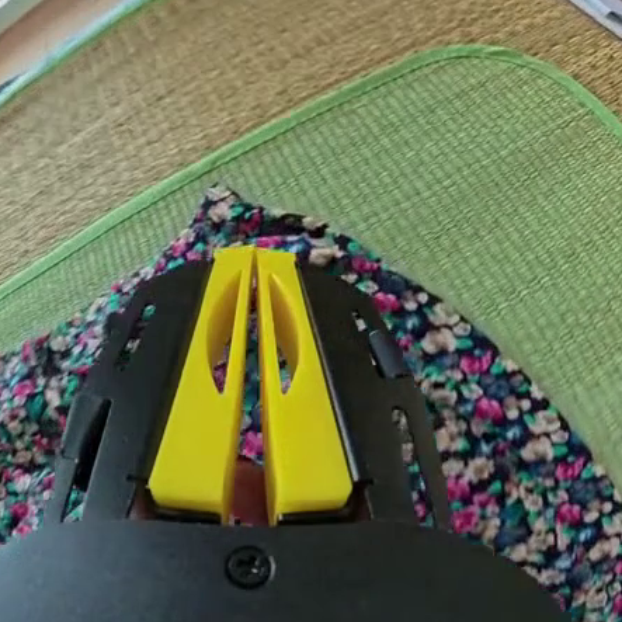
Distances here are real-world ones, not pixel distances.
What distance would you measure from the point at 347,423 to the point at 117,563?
4.6 cm

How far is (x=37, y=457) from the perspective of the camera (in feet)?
0.61

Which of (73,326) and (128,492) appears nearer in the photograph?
(128,492)

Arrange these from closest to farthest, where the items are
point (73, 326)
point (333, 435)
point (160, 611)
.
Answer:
point (160, 611), point (333, 435), point (73, 326)

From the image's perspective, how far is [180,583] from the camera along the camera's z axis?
4.4 cm

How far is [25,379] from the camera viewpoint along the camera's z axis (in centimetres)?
19.4

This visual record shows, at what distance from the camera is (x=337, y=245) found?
0.626 ft

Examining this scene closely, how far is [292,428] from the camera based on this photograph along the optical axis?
0.237 feet

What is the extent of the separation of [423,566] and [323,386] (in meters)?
0.04

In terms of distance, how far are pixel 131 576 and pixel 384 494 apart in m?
0.04

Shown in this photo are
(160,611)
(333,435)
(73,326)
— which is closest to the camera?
(160,611)

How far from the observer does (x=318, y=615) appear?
4.4cm

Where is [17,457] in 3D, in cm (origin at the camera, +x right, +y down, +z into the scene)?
(-17.0, 9.4, 18.6)

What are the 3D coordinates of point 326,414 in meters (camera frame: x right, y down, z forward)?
(0.003, 0.020, 0.075)

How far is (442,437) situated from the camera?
0.17 m

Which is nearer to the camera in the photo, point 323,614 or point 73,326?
point 323,614

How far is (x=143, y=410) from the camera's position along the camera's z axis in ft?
0.23

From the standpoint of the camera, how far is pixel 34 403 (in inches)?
7.36

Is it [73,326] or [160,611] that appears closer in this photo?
[160,611]

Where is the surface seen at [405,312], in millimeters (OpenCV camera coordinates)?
(43, 1, 181)

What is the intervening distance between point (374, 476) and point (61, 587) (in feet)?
0.17

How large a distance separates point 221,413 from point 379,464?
3.0 cm
